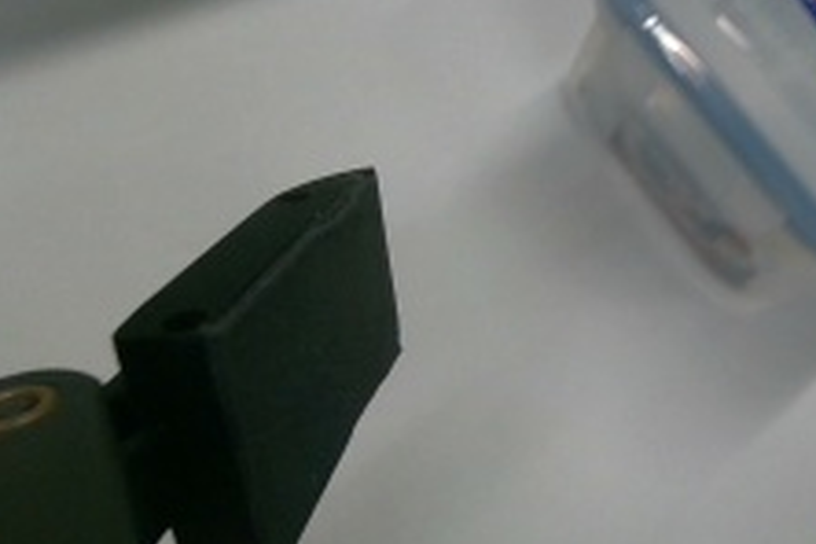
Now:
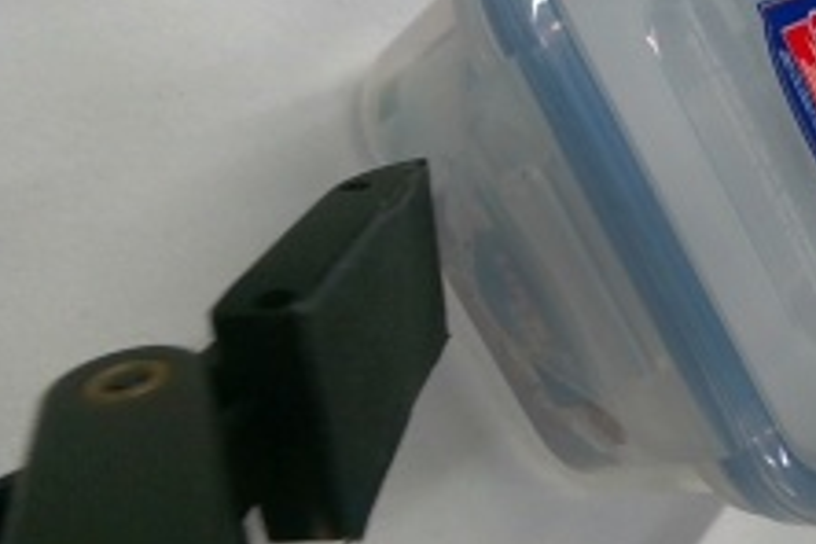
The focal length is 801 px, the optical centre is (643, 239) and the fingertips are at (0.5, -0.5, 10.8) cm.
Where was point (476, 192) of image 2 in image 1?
[632, 116]
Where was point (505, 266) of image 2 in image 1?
[659, 157]
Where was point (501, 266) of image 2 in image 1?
[657, 157]
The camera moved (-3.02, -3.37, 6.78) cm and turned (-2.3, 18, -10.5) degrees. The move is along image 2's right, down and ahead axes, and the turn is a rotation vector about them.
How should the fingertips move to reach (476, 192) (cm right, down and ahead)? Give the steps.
Same point in image 1: (632, 116)
Lens distortion: small
With the camera's turn undone = (632, 116) rotated by (2.3, -18, 10.5) degrees = (399, 52)
Parallax in y = 52 - 192 = -140 px
Pixels from centre = 52 - 239 = -187 px
Depth = (focal length · move down - pixels from centre · move ahead) / parallax = (801 · (-3.37) - (-187) · 6.78) / (-140) = (-2699.37 - (-1267.86)) / (-140) = -1431.51 / (-140) = 10.2 cm
Right of the camera = (x - centre x) · depth / focal length = (476 - 643) · 10.2 / 801 = -2.1 cm
Down from the camera = (y - centre y) · depth / focal length = (192 - 239) · 10.2 / 801 = -0.6 cm
Offset = (right, down, depth) - fingertips = (-2.1, -0.6, 10.2) - (0.5, -0.5, 10.8) = (-2.6, -0.1, -0.6) cm
Would closing now pinch that exact spot? maybe
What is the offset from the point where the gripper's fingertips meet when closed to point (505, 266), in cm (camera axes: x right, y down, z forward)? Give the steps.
Same point in image 1: (659, 157)
Lens distortion: small
With the camera's turn undone = (659, 157) rotated by (2.3, -18, 10.5) degrees = (420, 101)
Parallax in y = 101 - 266 = -165 px
Pixels from centre = 101 - 239 = -138 px
Depth = (focal length · move down - pixels from centre · move ahead) / parallax = (801 · (-3.37) - (-138) · 6.78) / (-165) = (-2699.37 - (-935.64)) / (-165) = -1763.73 / (-165) = 10.7 cm
Right of the camera = (x - centre x) · depth / focal length = (505 - 643) · 10.7 / 801 = -1.8 cm
Down from the camera = (y - centre y) · depth / focal length = (266 - 239) · 10.7 / 801 = 0.4 cm
Offset = (right, down, depth) - fingertips = (-1.8, 0.4, 10.7) - (0.5, -0.5, 10.8) = (-2.3, 0.9, -0.1) cm
Would closing now pinch that exact spot? maybe
